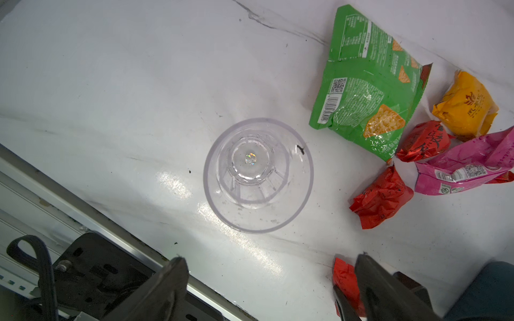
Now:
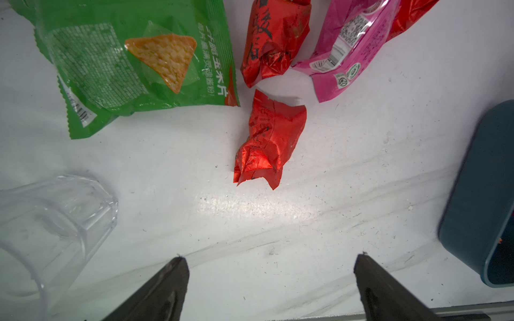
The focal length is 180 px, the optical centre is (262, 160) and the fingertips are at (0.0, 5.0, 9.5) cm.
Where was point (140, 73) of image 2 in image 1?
[365, 118]
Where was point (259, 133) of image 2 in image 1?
[392, 189]
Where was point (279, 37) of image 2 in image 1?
[439, 149]
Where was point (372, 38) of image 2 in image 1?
[480, 181]
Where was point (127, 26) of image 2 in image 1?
[388, 99]
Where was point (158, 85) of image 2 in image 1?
[360, 126]
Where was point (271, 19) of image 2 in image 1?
[442, 139]
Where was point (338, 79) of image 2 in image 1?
[442, 187]
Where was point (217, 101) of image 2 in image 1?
[381, 156]
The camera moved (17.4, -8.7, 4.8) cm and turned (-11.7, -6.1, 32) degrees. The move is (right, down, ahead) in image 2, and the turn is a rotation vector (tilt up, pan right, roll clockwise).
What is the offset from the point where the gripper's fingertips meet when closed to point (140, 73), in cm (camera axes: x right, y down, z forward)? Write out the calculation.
Match in image 1: (365, 118)
Lens distortion: small
With the camera's turn undone = (365, 118) rotated by (11.7, 6.1, -32) degrees = (347, 9)
Parallax in x = 347 − 140 = 207 px
Pixels from centre = 347 − 262 = 85 px
Depth = (focal length × move right − pixels from centre × move ahead) / parallax = (180 × 17.4 − 85 × 4.8) / 207 = (3132 − 408) / 207 = 2724 / 207 = 13.2 cm
Right of the camera ≈ -9.0 cm
Down from the camera ≈ -5.9 cm
From the fingertips = (right, down, depth) − fingertips = (-9.0, -5.9, 13.2) − (0.0, 5.0, 9.5) = (-9.0, -10.9, 3.7) cm
Between the fingers? no
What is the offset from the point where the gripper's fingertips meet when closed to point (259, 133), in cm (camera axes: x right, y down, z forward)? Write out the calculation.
Match in image 1: (392, 189)
Lens distortion: small
With the camera's turn undone = (392, 189) rotated by (11.7, 6.1, -32) degrees = (412, 67)
Parallax in x = 412 − 259 = 153 px
Pixels from centre = 412 − 262 = 150 px
Depth = (focal length × move right − pixels from centre × move ahead) / parallax = (180 × 17.4 − 150 × 4.8) / 153 = (3132 − 720) / 153 = 2412 / 153 = 15.8 cm
Right of the camera ≈ -0.2 cm
Down from the camera ≈ -2.2 cm
From the fingertips = (right, down, depth) − fingertips = (-0.2, -2.2, 15.8) − (0.0, 5.0, 9.5) = (-0.2, -7.2, 6.3) cm
Between the fingers? no
